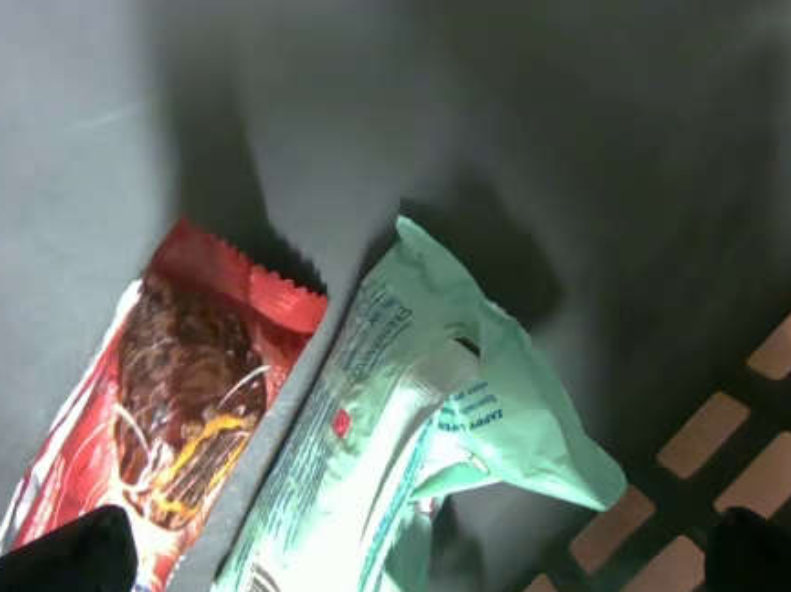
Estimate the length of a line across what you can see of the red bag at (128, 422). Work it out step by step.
Real size: about 4.1 cm
Edge pixels: (73, 392), (225, 476)
Apparent size = sqrt((225 - 73)^2 + (476 - 392)^2) = 174 px
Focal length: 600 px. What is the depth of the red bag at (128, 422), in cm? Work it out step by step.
Distance = focal length * real size / apparent size = 600 * 4.1 / 174 = 14.1 cm
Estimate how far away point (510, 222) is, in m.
0.163
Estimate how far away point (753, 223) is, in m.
0.174
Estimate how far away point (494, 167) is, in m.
0.159
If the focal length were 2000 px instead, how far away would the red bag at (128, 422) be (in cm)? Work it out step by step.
Distance = focal length * real size / apparent size = 2000 * 4.1 / 174 = 47.1 cm
